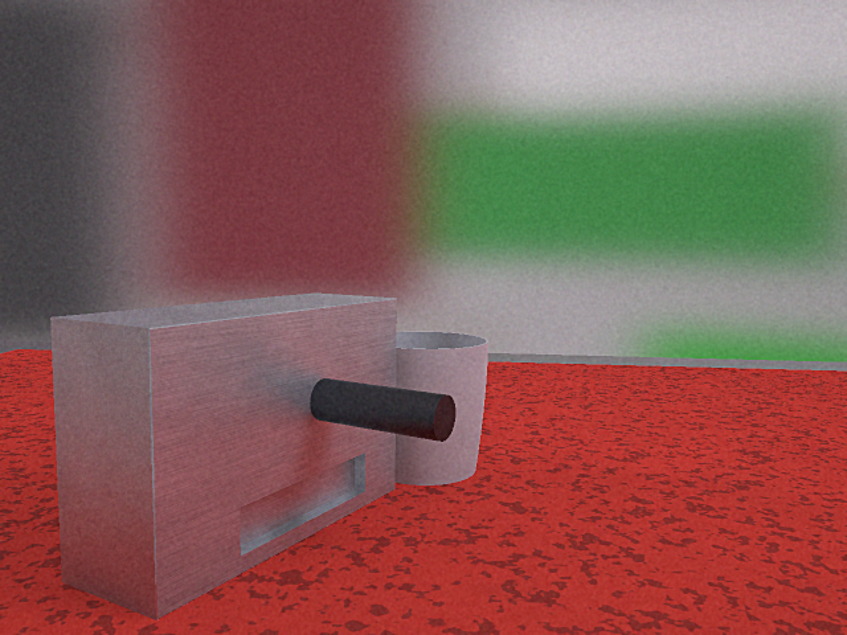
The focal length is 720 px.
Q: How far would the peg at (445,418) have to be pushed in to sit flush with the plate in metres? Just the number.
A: 0.07
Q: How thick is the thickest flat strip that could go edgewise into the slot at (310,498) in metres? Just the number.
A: 0.02
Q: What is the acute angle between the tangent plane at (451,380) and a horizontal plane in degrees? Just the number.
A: 88
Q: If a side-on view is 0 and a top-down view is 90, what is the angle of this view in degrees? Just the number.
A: 6
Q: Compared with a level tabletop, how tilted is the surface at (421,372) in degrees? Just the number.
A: 88
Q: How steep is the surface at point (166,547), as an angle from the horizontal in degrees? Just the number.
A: 90
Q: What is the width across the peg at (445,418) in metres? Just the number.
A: 0.02
